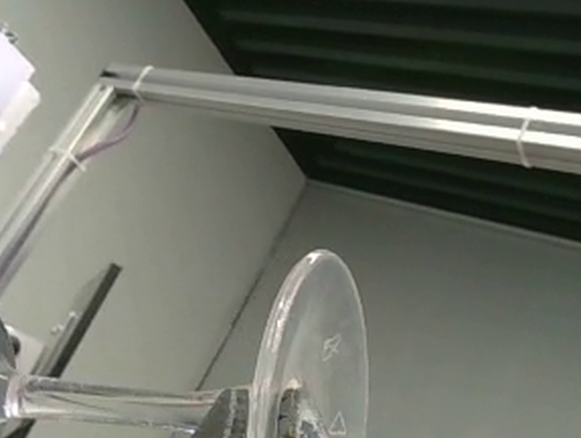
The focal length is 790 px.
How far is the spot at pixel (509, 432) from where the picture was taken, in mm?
About 2579mm.
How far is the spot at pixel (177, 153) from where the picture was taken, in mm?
About 2846mm.
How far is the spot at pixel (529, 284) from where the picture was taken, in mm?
About 2877mm.
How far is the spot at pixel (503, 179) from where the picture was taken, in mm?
About 2848mm.
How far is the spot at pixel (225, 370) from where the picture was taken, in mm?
About 3177mm.
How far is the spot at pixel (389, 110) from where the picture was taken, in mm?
About 627mm.
